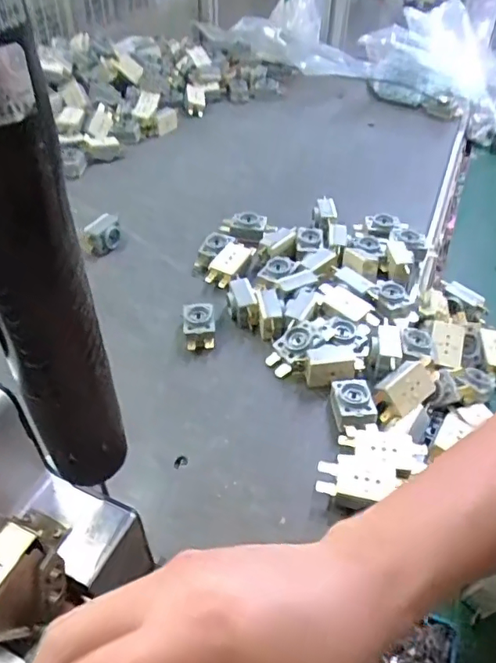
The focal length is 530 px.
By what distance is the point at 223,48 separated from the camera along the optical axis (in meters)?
0.88

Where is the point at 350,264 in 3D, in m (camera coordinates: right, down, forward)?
(0.098, -0.065, 0.513)

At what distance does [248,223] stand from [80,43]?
462mm

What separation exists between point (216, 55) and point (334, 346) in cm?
62.9

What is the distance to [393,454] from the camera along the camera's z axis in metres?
0.36

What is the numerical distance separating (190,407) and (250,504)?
93mm

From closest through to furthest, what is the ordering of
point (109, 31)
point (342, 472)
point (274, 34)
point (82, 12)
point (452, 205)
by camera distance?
1. point (342, 472)
2. point (452, 205)
3. point (274, 34)
4. point (82, 12)
5. point (109, 31)

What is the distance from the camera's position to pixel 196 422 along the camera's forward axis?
0.40 metres

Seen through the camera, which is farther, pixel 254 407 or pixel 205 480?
pixel 254 407

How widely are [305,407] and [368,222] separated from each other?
23.5 cm

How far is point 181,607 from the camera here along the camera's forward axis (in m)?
0.18

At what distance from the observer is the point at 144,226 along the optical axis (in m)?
0.59

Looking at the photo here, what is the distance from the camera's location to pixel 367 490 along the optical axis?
1.114ft

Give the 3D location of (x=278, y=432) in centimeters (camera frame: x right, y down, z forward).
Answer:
(2.3, 7.5, 39.5)

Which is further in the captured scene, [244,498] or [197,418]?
[197,418]

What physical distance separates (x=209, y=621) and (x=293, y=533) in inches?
7.04

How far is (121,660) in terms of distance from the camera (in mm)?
161

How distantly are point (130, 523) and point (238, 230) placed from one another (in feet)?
1.17

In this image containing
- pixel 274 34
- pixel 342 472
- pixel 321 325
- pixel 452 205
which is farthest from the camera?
pixel 274 34

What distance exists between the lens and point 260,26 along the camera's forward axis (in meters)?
0.80

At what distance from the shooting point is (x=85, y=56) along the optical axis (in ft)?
2.53

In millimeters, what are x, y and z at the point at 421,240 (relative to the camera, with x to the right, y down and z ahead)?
(176, -93, 540)

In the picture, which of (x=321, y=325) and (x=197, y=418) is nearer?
(x=197, y=418)
